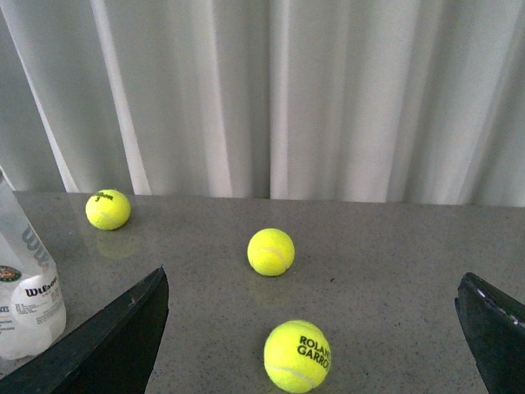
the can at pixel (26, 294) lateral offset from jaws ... 260 mm left
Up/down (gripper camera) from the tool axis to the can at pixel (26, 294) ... Down
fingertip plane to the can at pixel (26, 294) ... 173 mm
